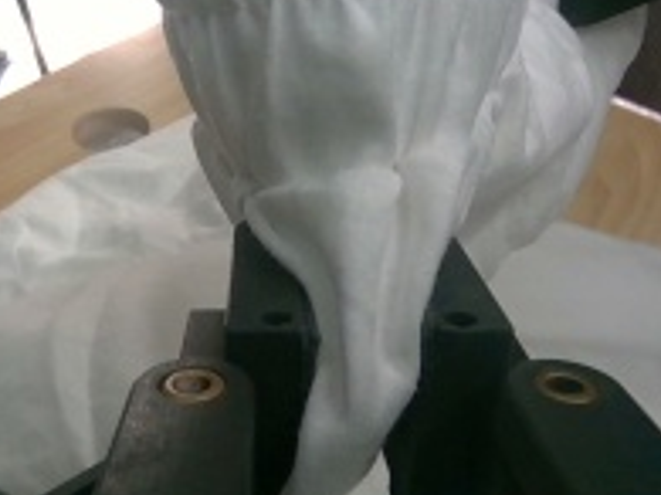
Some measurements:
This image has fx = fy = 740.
Q: the surface at (x=547, y=276) vs the surface at (x=361, y=38), which is further away
A: The surface at (x=547, y=276)
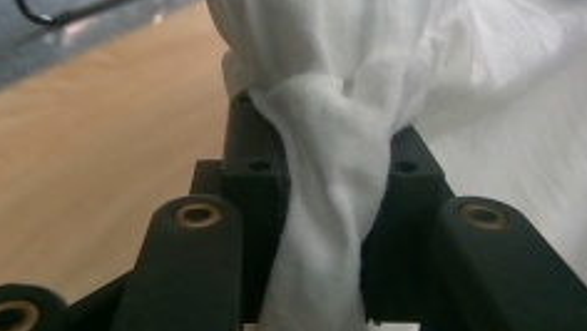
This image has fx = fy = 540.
Q: the surface at (x=53, y=53) vs the surface at (x=175, y=187), which is further away
A: The surface at (x=53, y=53)
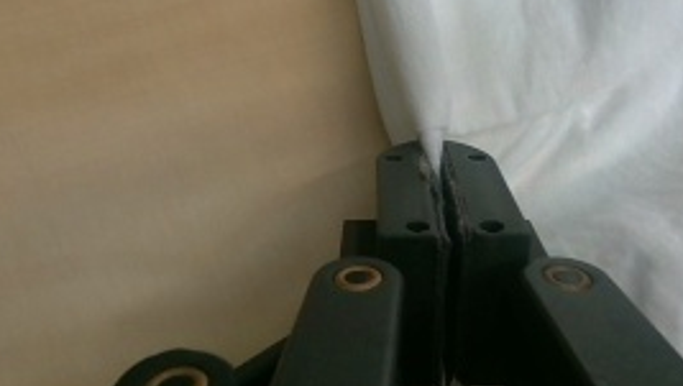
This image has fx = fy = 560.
Q: the surface at (x=474, y=313) vs the surface at (x=182, y=208), which is further away
A: The surface at (x=182, y=208)
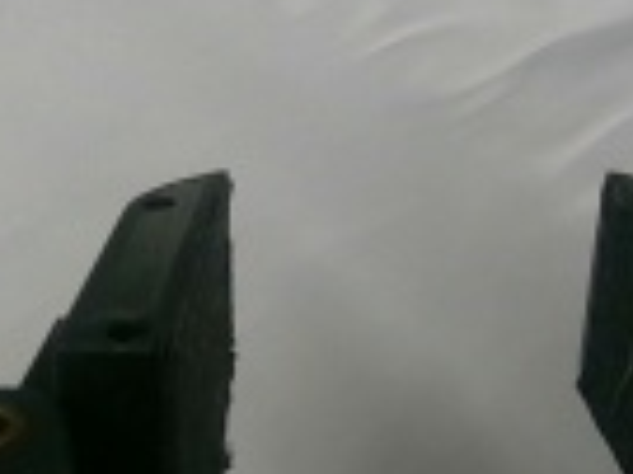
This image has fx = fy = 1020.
Q: the surface at (x=208, y=265) vs the surface at (x=569, y=387), which is further away
A: The surface at (x=569, y=387)
